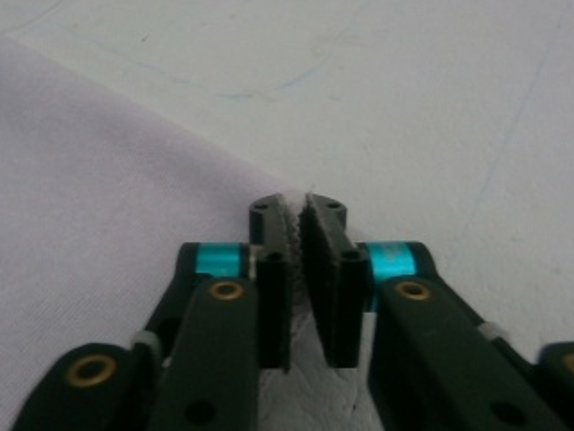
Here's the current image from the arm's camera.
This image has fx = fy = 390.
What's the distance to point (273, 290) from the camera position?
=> 8 cm.
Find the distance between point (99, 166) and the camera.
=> 13 cm.
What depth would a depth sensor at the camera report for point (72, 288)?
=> 11 cm.
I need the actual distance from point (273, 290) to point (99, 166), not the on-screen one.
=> 9 cm.
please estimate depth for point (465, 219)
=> 12 cm.
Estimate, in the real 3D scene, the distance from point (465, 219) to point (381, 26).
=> 9 cm.
